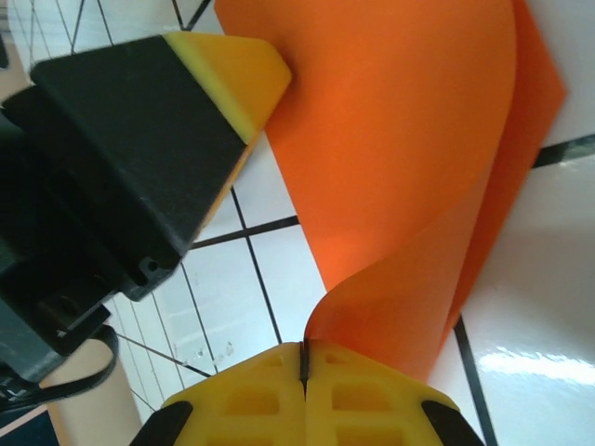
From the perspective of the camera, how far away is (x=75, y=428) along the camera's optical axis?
0.57 m

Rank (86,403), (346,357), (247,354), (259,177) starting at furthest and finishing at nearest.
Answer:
(86,403), (247,354), (259,177), (346,357)

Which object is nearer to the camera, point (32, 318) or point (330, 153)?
point (32, 318)

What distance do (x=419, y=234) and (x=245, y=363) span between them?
55 millimetres

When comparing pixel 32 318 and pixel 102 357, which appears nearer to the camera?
pixel 32 318

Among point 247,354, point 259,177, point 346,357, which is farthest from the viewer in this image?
point 247,354

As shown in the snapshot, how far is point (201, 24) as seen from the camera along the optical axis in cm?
16.3

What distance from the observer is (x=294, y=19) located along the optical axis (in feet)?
0.40

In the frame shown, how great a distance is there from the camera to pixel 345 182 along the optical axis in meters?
0.12

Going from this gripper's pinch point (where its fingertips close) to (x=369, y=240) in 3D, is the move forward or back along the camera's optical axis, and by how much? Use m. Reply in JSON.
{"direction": "forward", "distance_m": 0.029}

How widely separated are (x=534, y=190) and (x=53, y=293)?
0.377ft

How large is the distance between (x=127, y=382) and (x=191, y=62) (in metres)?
0.65

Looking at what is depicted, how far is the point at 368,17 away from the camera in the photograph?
101mm

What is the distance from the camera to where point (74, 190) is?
0.10 m

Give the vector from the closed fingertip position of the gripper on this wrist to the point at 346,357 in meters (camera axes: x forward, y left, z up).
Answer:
(-0.013, -0.009, 0.006)

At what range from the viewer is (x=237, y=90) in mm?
103

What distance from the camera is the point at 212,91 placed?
0.10 metres

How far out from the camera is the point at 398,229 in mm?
112

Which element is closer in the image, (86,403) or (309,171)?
(309,171)

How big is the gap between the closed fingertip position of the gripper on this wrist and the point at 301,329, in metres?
0.07

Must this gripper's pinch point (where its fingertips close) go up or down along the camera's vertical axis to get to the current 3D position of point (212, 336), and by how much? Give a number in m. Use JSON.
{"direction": "down", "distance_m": 0.042}

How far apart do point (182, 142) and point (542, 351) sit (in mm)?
106

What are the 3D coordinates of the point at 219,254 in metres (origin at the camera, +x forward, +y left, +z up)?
(0.210, 0.044, -0.016)

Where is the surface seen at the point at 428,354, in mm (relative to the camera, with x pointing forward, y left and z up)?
(107, -38, -37)

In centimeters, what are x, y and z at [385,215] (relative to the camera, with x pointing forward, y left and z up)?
(11.4, -2.7, 0.4)

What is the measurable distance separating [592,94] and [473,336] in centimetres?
6.5

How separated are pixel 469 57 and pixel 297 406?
0.08 metres
